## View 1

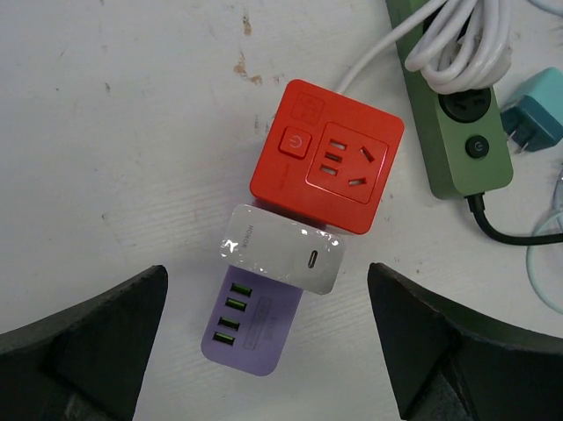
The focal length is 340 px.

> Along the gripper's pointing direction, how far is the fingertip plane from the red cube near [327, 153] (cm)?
4.3 centimetres
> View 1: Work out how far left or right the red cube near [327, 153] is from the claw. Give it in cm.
2.7 centimetres to the right
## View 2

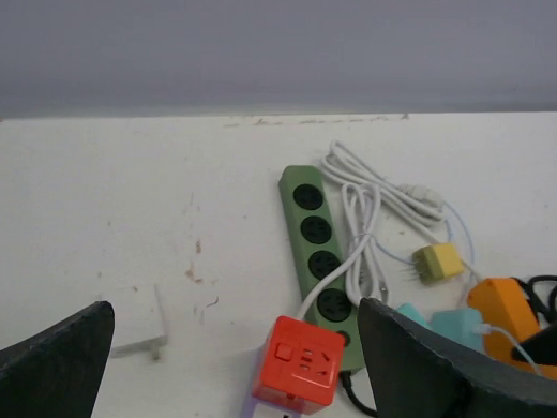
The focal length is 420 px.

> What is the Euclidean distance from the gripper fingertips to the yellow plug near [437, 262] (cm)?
39.2 centimetres
